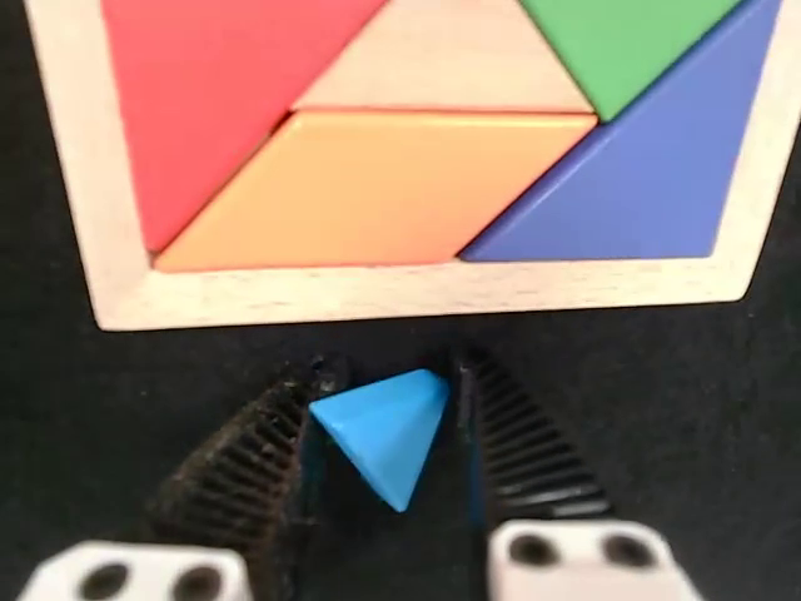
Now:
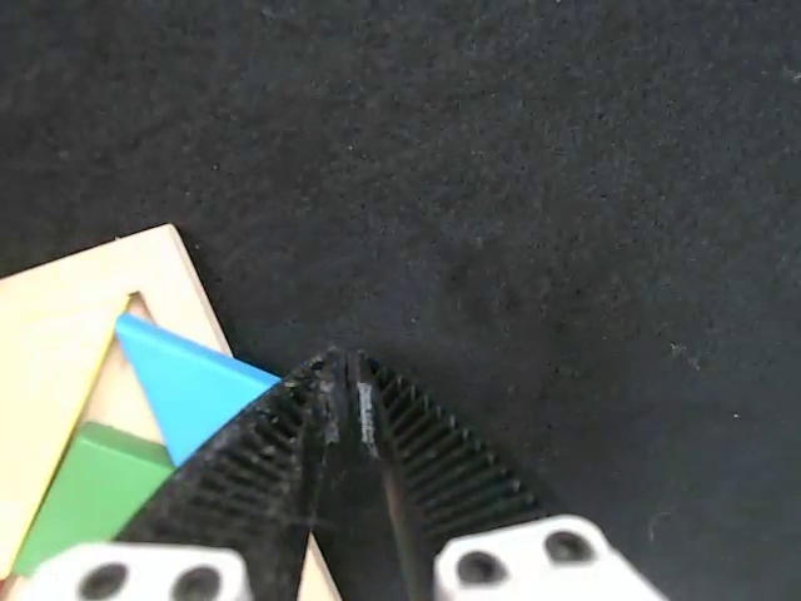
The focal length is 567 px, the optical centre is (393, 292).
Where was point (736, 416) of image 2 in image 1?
out of view
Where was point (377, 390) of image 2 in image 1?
on the gripper
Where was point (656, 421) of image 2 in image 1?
out of view
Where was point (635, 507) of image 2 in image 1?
out of view
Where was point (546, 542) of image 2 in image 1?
on the gripper
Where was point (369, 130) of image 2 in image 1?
out of view
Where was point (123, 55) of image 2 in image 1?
out of view
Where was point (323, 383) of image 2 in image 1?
moved
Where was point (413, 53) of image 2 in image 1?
out of view
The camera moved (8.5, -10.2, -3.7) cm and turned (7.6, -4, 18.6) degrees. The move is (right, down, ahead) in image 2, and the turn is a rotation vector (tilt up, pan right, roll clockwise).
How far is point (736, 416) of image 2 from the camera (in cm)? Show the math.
Same point in image 1: out of view, so can't triangulate
Estimated depth ≈ 17.2 cm
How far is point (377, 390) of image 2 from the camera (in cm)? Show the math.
Same point in image 1: it moves with the camera, so can't triangulate
Estimated depth ≈ 11.5 cm
